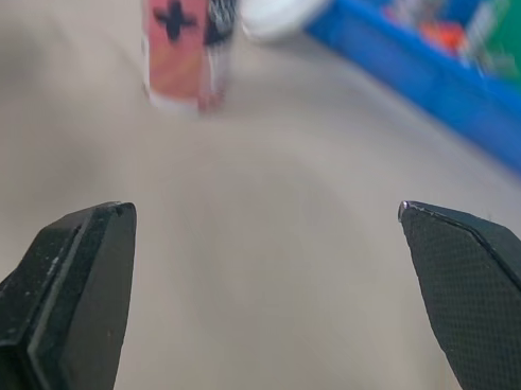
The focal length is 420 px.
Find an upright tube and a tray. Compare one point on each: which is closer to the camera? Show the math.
Upright tube: at (195, 12), depth ~ 27.1 cm
Tray: at (437, 80), depth ~ 33.3 cm
Depths: 27.1 < 33.3
Closer: upright tube
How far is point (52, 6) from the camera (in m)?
0.406
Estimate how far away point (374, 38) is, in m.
0.366
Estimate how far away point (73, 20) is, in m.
0.393
